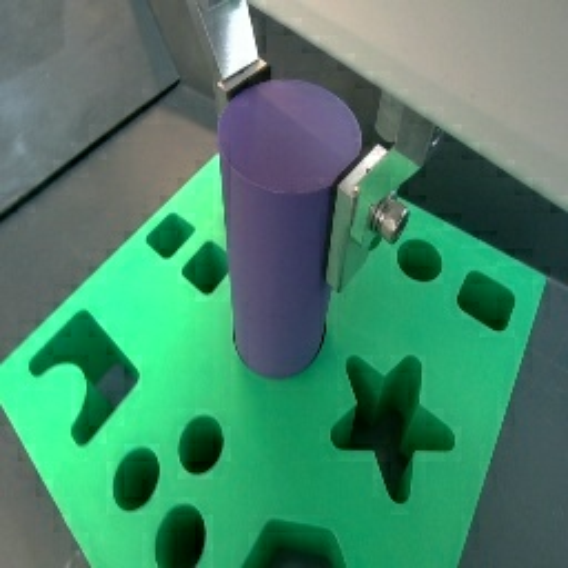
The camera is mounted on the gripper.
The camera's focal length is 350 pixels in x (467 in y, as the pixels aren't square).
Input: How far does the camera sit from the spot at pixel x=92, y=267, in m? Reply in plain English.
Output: The z-distance from the camera to the spot at pixel x=92, y=267 is 0.300 metres.
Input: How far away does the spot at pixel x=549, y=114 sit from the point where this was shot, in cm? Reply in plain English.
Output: The estimated depth of the spot at pixel x=549, y=114 from the camera is 6.1 centimetres.
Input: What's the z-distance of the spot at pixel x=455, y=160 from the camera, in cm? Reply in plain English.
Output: The camera is separated from the spot at pixel x=455, y=160 by 27.1 centimetres.
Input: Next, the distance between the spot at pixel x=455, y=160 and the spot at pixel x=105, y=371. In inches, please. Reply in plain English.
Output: The real-world distance between the spot at pixel x=455, y=160 and the spot at pixel x=105, y=371 is approximately 11.4 inches.
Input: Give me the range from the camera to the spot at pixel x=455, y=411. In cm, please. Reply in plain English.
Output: From the viewpoint of this photo, the spot at pixel x=455, y=411 is 16.5 centimetres away.
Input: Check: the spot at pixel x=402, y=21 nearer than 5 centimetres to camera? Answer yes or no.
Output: no
